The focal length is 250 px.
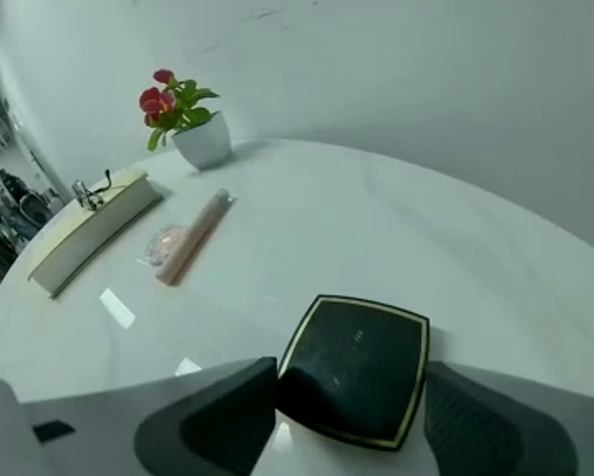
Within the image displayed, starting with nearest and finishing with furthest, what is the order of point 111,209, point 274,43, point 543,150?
point 543,150, point 274,43, point 111,209

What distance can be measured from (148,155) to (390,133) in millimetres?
686

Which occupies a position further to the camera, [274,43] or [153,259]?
[274,43]

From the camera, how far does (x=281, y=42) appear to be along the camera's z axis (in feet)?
0.930

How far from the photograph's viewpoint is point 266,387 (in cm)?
10.0

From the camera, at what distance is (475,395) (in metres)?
0.060

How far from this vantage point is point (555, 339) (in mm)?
85

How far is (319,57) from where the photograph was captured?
270 millimetres

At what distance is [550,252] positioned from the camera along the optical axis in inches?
4.62

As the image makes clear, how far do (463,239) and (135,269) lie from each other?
1.052 feet

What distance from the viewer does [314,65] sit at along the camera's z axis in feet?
0.923

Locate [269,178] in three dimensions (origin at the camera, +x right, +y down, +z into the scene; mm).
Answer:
(-35, -73, 308)

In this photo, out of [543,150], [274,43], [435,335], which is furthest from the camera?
[274,43]

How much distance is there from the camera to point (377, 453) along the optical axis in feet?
0.294

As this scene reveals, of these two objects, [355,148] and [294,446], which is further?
[355,148]

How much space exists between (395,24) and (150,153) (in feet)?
2.245

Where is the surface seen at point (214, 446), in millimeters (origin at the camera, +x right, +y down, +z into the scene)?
(-29, 66, 67)

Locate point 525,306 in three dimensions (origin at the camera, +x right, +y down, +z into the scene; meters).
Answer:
(0.130, 0.040, 0.105)

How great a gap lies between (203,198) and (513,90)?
377mm

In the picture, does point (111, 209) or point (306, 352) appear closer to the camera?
point (306, 352)

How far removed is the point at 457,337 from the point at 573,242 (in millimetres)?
120

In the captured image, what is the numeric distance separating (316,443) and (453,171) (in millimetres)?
300

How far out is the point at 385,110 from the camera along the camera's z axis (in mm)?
266
